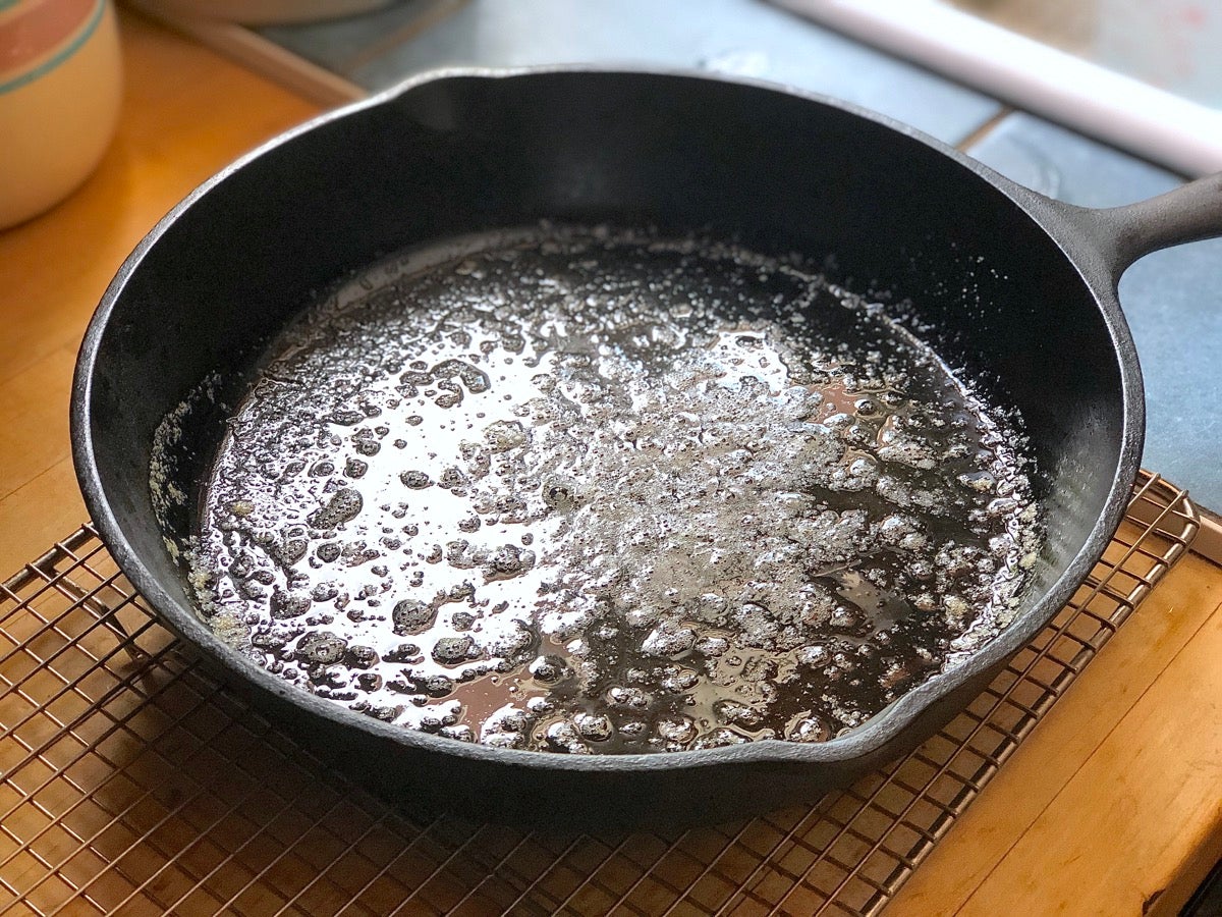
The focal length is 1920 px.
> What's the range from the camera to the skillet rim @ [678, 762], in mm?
388 millimetres.
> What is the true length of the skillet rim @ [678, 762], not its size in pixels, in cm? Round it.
23 centimetres.
